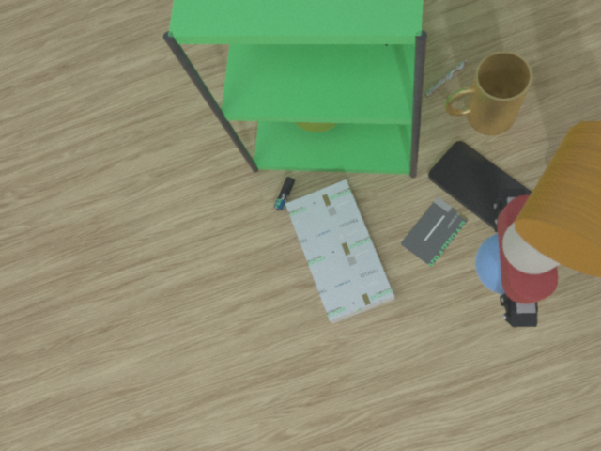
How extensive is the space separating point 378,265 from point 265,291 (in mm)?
169

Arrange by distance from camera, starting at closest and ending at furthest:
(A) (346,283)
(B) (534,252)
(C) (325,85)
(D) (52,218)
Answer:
(B) (534,252) → (C) (325,85) → (A) (346,283) → (D) (52,218)

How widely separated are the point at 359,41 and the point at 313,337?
0.440m

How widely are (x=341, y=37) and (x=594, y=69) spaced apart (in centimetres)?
51.6

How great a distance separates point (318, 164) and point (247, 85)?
0.637 ft

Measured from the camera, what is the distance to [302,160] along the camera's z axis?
919 mm

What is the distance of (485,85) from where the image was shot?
2.929ft

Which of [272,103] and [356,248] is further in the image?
[356,248]

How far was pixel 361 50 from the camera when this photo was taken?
75.2 cm

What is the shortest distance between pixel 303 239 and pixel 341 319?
0.402ft

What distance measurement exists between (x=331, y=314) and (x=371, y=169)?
217 mm

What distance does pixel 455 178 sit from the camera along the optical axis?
0.884 m

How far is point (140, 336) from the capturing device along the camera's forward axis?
90.5 cm

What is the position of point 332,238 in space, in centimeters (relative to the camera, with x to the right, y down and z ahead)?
(4.4, 1.7, 85.9)

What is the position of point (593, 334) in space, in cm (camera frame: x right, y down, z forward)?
(37.8, 14.1, 81.3)

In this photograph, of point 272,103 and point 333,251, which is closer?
point 272,103

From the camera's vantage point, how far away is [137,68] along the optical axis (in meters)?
1.018

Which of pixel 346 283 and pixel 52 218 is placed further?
pixel 52 218

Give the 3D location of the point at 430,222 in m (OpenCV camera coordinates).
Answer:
(0.182, -0.005, 0.881)

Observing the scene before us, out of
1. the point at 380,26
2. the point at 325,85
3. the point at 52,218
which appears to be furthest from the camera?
the point at 52,218

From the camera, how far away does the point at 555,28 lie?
92.6 centimetres

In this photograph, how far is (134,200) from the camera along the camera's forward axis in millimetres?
960

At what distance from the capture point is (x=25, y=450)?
0.888 m
